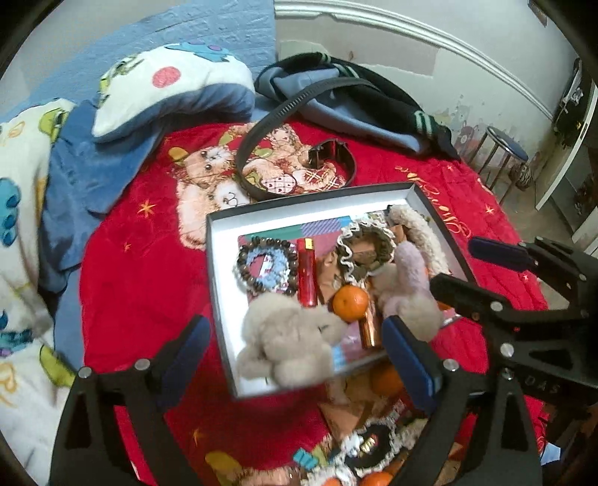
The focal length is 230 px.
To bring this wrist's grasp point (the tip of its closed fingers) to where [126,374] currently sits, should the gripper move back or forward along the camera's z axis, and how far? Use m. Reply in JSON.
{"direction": "back", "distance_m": 0.073}

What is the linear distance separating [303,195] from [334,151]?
156 millimetres

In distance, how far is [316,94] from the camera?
1.278 ft

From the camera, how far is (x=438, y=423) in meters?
0.042

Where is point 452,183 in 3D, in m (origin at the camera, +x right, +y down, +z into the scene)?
(0.326, -0.139, 0.381)

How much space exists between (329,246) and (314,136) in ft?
0.870

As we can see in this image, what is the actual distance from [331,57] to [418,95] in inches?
22.10

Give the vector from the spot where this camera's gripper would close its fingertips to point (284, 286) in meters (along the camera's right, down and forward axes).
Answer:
(-0.012, 0.004, 0.115)

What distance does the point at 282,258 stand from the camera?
252mm

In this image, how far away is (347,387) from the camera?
0.202 m

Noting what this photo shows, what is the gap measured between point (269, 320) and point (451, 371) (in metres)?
0.144

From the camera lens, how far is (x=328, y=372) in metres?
0.170

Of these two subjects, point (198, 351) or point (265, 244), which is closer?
point (198, 351)

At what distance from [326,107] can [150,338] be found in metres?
0.486

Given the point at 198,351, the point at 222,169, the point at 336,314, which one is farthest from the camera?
the point at 222,169

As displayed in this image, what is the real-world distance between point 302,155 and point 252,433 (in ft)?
1.382

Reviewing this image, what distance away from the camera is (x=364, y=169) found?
14.67 inches

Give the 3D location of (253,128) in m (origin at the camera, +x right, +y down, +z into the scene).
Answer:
(-0.081, -0.238, 0.399)

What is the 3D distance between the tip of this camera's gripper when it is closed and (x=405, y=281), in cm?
11.9

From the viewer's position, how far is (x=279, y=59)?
23.85 inches

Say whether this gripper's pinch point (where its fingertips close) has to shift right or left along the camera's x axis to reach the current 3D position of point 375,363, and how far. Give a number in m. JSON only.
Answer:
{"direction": "right", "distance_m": 0.074}

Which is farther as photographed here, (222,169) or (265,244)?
(222,169)

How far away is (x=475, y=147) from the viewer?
1004 mm

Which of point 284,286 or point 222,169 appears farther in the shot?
point 222,169

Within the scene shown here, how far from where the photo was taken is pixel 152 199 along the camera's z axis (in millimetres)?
307

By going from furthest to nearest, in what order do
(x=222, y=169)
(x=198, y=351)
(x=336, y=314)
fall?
(x=222, y=169) → (x=336, y=314) → (x=198, y=351)

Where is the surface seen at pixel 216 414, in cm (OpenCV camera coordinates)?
(-8.0, 16.6, 18.0)
